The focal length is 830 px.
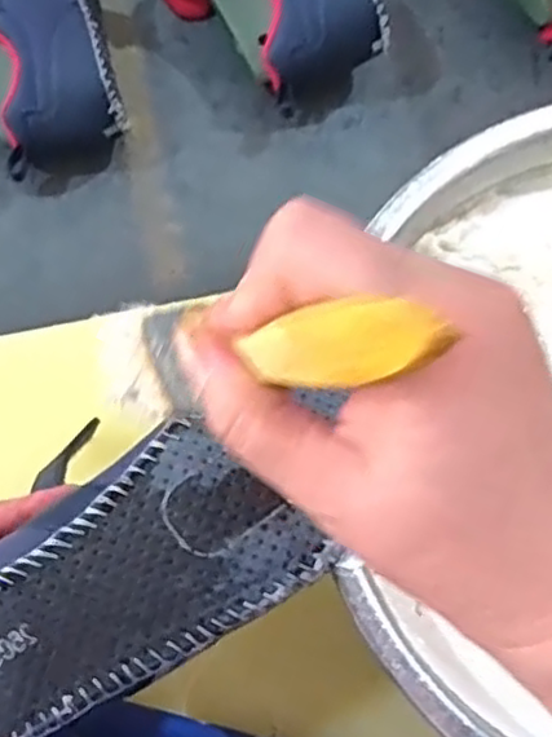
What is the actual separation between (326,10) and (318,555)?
14.82 inches

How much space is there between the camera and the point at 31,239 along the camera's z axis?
1.811ft

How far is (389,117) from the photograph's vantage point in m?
0.611

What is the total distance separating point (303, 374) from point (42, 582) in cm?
14.0

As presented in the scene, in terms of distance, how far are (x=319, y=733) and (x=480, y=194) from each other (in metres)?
0.280

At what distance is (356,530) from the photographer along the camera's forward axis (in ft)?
0.724

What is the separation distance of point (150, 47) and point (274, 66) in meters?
0.104

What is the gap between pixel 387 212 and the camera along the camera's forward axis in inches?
16.35

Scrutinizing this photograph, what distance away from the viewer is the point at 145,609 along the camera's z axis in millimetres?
290

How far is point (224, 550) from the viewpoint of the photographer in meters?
0.300

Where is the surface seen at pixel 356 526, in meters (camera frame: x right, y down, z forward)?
(0.020, 0.043, 0.221)

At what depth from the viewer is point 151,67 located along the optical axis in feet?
1.973

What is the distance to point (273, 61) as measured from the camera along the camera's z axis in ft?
1.848

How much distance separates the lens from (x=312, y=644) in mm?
417

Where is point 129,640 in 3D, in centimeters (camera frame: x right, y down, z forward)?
(-5.3, 9.9, 28.6)

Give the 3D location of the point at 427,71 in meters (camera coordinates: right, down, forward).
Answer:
(0.098, -0.201, 0.629)
